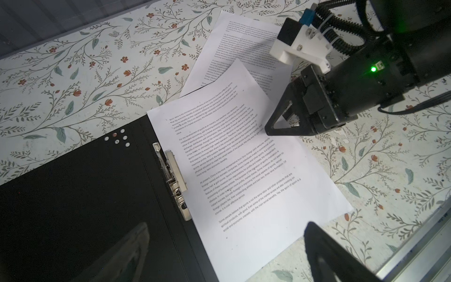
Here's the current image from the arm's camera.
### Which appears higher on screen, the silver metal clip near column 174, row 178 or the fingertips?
The silver metal clip near column 174, row 178

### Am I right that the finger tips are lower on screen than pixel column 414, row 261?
No

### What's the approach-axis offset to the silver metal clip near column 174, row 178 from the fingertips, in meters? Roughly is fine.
Approx. 0.15 meters

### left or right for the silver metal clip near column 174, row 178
Left

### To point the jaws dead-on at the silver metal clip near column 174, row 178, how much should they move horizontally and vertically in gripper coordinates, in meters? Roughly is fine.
0.08 meters left, then 0.08 meters down

